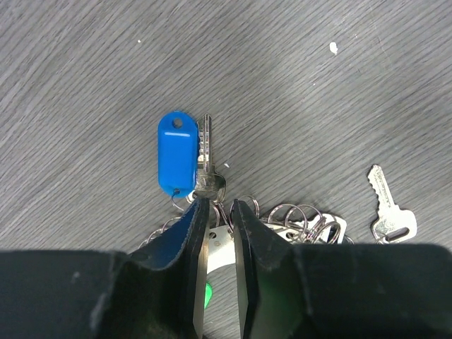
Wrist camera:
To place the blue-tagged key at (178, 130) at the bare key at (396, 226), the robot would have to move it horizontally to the right in the image.
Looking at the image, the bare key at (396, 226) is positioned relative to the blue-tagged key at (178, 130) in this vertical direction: down.
